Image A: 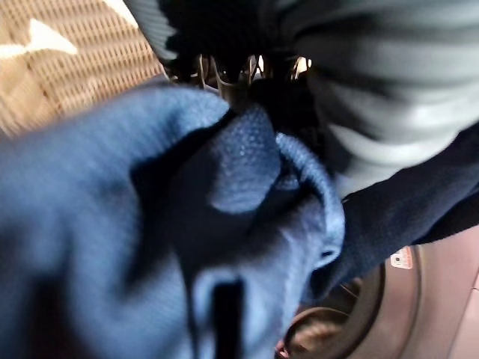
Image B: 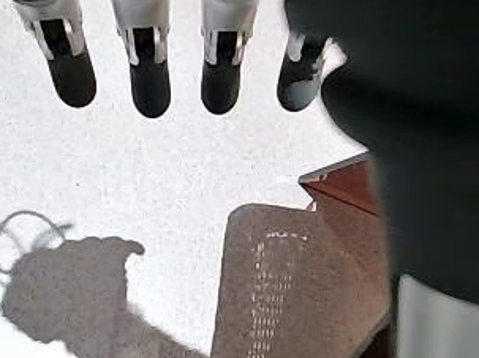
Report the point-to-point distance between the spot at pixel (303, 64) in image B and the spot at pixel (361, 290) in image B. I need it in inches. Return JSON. {"result_in": 21.3}
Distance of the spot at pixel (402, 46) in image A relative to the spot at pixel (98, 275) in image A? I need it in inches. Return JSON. {"result_in": 3.0}
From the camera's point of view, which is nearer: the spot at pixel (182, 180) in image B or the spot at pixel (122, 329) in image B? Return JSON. {"result": "spot at pixel (122, 329) in image B"}
